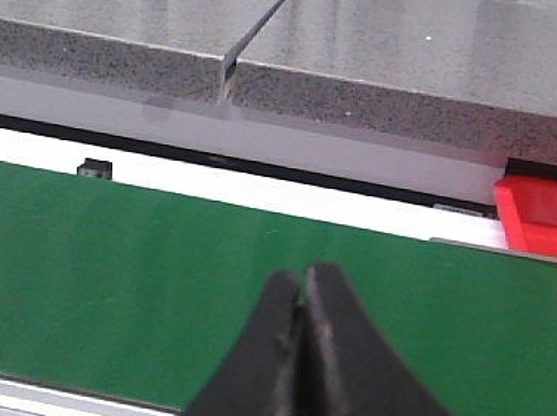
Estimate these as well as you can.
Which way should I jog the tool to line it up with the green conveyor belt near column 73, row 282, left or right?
My answer: left.
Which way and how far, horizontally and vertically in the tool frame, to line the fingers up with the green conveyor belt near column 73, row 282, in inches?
It's 3.9in left and 4.0in down in the gripper's frame.
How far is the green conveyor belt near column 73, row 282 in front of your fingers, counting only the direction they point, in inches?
It's 6.7in.
